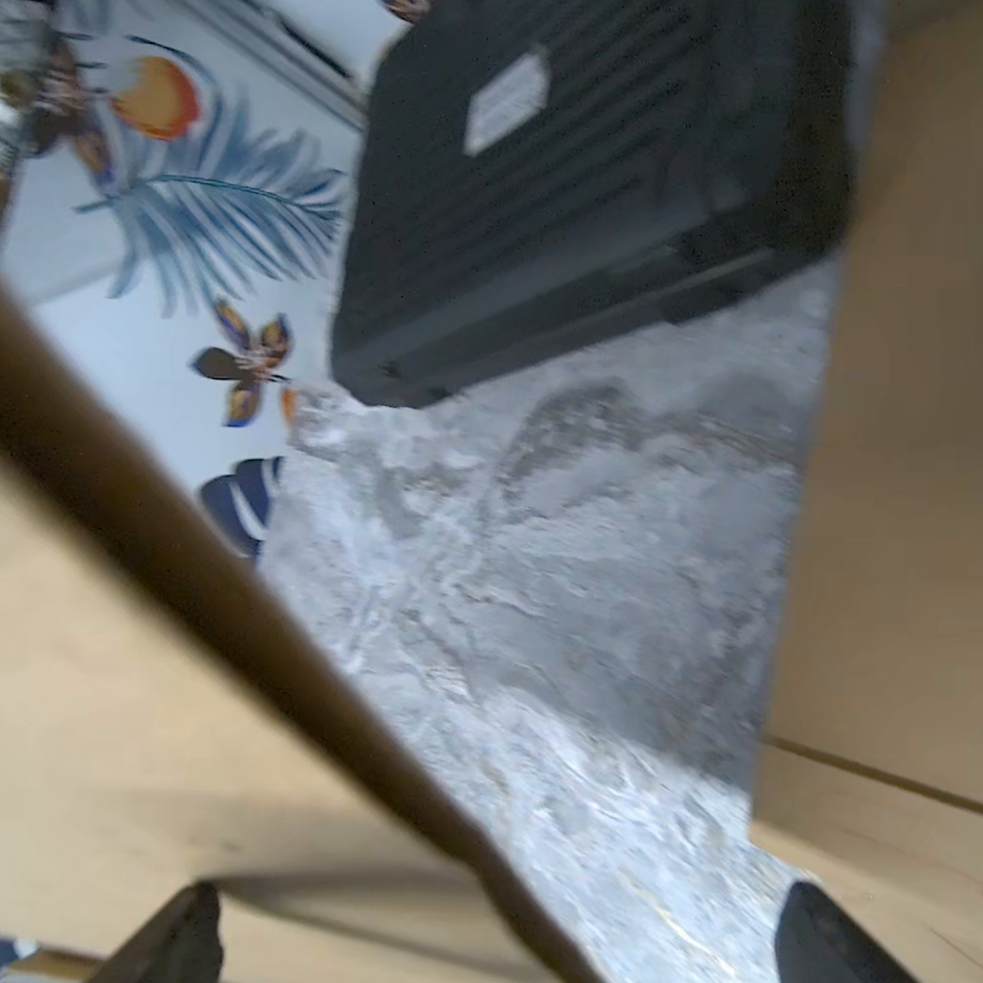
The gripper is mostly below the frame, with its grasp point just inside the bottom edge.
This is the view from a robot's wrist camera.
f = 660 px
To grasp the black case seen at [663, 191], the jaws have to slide right.
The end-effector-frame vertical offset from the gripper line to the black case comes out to 9 cm up.
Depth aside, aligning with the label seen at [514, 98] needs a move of 0 cm right and 14 cm up.
